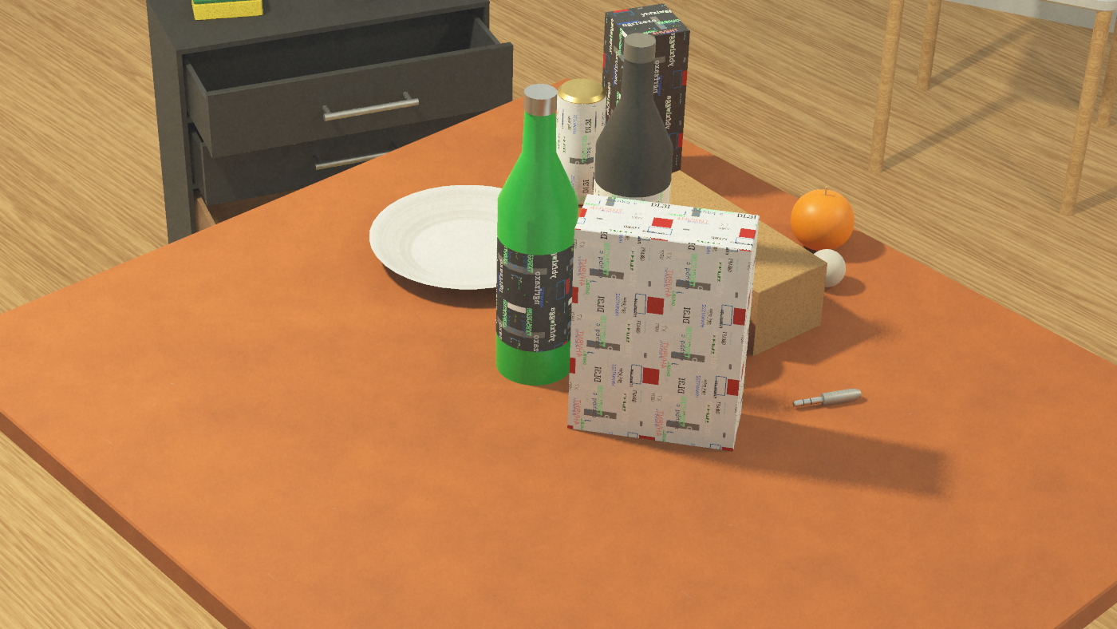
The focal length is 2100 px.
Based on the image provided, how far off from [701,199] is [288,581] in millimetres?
648

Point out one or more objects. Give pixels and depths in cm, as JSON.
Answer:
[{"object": "plug", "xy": [830, 397], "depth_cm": 202.0}, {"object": "bottle", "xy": [535, 253], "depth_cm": 195.5}]

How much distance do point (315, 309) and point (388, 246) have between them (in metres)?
0.12

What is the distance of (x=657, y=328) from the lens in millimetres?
1901

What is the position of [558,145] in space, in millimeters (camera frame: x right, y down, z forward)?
(0, -184, 2288)

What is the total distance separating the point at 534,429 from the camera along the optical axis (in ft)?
6.51

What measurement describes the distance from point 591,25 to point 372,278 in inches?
100.63

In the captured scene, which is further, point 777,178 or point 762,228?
point 777,178

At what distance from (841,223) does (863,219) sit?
71.37 inches

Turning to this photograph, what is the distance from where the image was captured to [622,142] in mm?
2025

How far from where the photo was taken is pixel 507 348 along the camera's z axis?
202.9 cm

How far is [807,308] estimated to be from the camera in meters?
2.11

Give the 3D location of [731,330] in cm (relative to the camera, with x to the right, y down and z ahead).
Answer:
(15.5, 1.5, 188.7)

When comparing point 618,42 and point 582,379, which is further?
point 618,42

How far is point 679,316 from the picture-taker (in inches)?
74.40

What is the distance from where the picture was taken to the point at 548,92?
1901 millimetres

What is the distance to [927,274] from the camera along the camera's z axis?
222.2cm

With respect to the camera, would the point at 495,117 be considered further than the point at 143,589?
No
